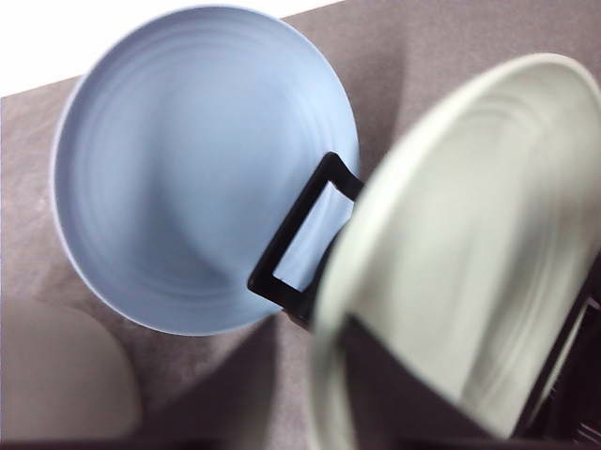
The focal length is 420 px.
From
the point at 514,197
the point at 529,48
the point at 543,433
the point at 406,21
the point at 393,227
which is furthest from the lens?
the point at 406,21

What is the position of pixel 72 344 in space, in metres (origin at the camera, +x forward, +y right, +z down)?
(0.307, -0.169, 0.087)

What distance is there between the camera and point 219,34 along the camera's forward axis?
0.806 feet

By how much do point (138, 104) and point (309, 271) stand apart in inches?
6.20

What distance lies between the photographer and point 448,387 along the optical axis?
202 mm

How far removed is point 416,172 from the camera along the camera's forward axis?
0.12 m

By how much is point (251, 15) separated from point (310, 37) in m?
0.21

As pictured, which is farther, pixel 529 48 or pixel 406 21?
pixel 406 21

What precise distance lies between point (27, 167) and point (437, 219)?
586mm

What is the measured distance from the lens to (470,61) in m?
0.35

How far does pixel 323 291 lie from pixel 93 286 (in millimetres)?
165

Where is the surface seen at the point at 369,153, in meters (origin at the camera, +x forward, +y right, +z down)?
(0.355, 0.051, -0.059)

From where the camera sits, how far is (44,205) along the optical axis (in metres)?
0.51

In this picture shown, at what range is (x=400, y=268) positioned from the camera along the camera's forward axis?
0.470 ft

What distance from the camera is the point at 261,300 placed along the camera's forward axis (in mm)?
302

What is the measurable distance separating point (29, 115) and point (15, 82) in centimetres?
7.2

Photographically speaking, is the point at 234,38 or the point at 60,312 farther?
the point at 60,312

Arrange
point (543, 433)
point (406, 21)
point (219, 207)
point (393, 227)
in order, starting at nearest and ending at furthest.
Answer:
point (393, 227)
point (543, 433)
point (219, 207)
point (406, 21)

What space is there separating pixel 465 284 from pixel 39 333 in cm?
27.5

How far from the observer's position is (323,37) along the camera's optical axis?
42.8cm

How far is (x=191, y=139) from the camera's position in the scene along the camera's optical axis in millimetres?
261

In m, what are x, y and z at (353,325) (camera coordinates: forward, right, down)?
(0.112, 0.012, 0.027)

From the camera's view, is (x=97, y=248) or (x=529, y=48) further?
(x=529, y=48)
